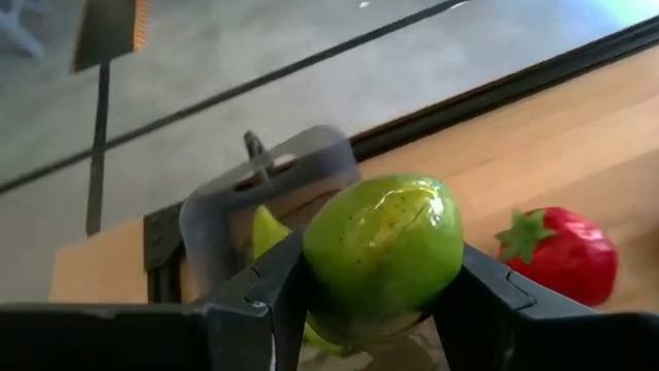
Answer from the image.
The light-green cucumber located at <383, 247> and the dark grey basket located at <310, 165> sit about 0.212 meters from each other.
In this photo, of the light-green cucumber located at <383, 247> and the dark grey basket located at <310, 165>, the one closer to the camera is the light-green cucumber.
The point at <31, 80> is more remote from the camera than the point at <372, 49> by 0.484 meters.
The distance between the lens and the point at <331, 162> is 0.278 meters.
Of the point at <501, 212> and the point at <42, 85>, the camera is closer to the point at <501, 212>.
